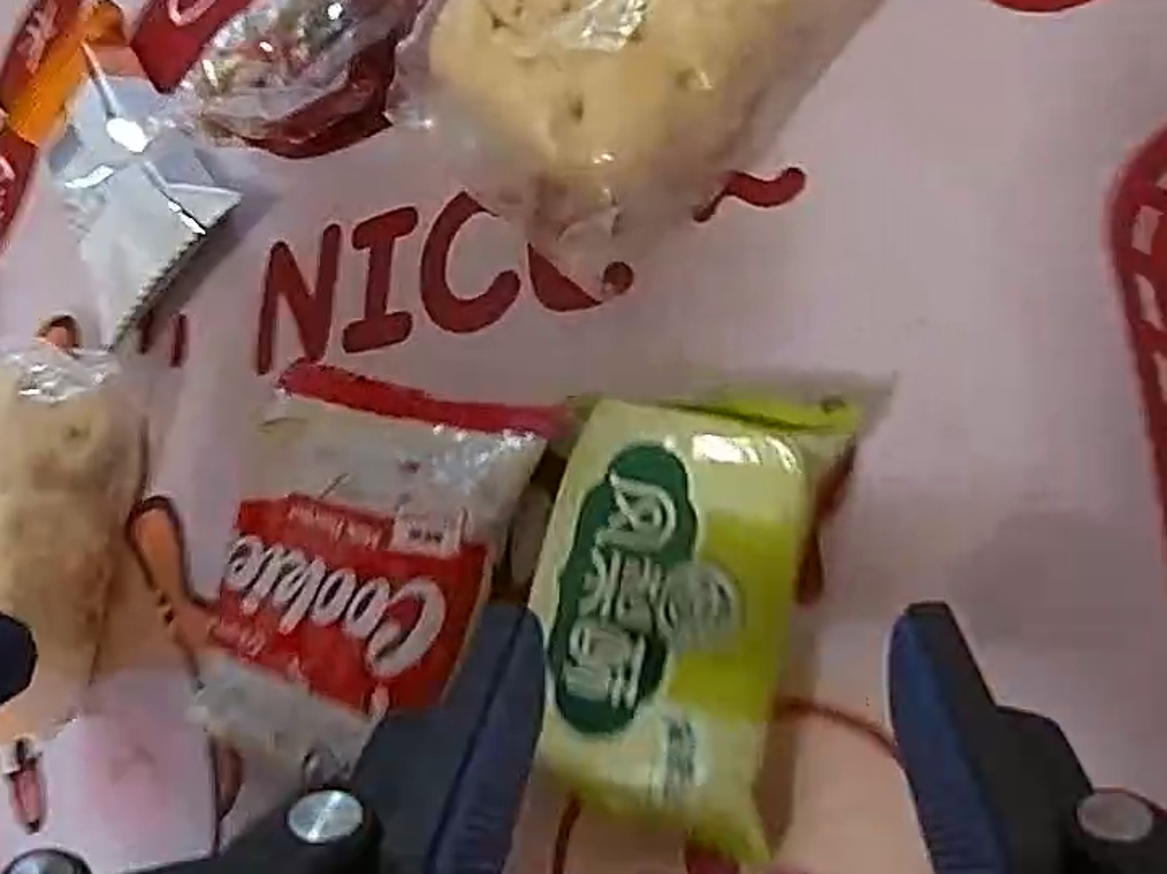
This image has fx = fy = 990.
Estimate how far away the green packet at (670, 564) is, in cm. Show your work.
True span ≈ 6.2 cm
Edge pixels: (637, 816), (691, 411)
Span in pixels = √((691 - 637)² + (816 - 411)²) = 409 px
Depth = focal length × true span / span in pixels = 990 × 6.2 / 409 = 15.0 cm
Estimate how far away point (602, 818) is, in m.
0.15
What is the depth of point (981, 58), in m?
0.17
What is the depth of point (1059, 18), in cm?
16.7
